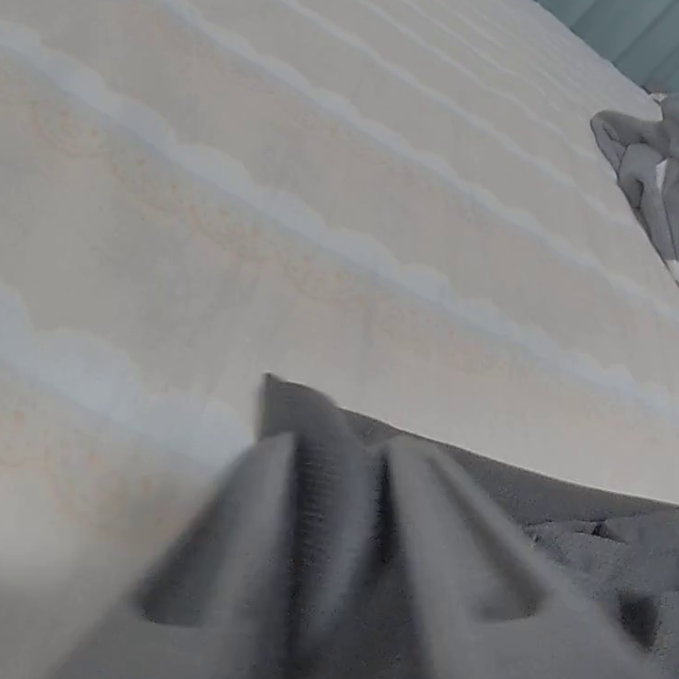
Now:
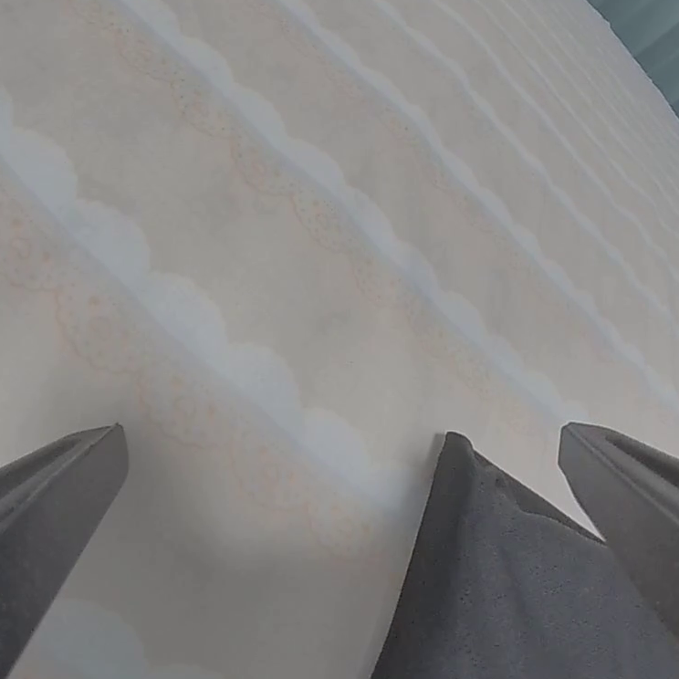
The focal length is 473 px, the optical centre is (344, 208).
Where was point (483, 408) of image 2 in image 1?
[247, 268]
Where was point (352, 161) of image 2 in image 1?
[65, 32]
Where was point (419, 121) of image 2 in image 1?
[174, 1]
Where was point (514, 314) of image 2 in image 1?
[307, 168]
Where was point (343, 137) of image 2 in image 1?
[58, 14]
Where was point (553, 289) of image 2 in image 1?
[378, 147]
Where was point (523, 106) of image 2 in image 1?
out of view
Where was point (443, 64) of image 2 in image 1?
out of view
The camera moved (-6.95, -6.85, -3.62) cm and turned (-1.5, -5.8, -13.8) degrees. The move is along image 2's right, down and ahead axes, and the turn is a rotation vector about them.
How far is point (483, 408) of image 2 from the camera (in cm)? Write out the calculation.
Same point in image 1: (247, 268)
Lens distortion: too large to triangulate
Estimated depth ≈ 16.8 cm
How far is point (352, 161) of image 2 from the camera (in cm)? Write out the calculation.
Same point in image 1: (65, 32)
Lens distortion: too large to triangulate
Estimated depth ≈ 19.1 cm
